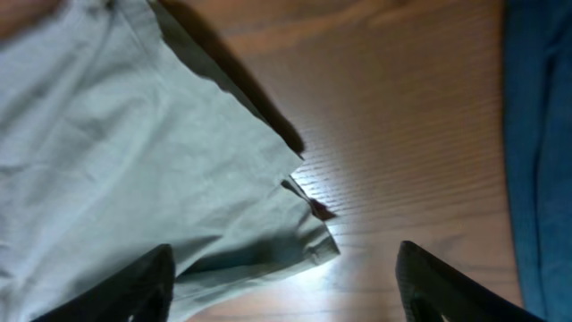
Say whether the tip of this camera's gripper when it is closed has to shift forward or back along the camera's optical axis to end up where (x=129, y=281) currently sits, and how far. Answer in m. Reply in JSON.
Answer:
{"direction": "back", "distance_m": 0.026}

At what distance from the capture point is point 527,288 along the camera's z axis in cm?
25.6

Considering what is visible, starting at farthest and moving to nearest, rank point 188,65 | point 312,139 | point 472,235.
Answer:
point 472,235 > point 312,139 > point 188,65

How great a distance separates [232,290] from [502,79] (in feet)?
0.891

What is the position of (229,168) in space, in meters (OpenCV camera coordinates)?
(-0.043, 0.007, 0.233)

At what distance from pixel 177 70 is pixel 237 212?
0.122 metres

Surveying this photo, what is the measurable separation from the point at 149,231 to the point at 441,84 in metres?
0.265

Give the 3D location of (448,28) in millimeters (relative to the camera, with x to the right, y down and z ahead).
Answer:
(107, -85, 187)

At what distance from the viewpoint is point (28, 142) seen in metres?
0.237

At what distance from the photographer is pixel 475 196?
0.229m

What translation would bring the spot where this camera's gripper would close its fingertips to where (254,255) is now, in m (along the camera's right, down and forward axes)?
(-0.026, 0.052, 0.167)

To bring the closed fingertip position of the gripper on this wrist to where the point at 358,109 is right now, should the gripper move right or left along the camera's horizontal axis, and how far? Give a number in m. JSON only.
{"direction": "right", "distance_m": 0.055}

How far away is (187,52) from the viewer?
0.642 feet

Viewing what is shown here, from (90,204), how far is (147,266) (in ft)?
0.732

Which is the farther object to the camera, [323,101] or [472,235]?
[472,235]

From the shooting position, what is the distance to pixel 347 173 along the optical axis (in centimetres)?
22.9

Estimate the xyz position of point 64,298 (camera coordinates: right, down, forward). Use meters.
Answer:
(-0.221, 0.141, 0.291)

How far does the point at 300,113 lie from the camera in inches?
8.43

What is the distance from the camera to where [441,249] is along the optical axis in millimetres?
250

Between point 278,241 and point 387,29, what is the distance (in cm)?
18.5

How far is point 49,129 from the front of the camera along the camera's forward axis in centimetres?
23.1

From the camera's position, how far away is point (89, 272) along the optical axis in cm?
27.8

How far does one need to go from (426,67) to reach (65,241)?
0.341 m

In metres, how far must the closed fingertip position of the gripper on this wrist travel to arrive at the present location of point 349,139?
0.143

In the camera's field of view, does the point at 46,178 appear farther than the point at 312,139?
Yes

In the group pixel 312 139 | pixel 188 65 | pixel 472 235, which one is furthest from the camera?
pixel 472 235
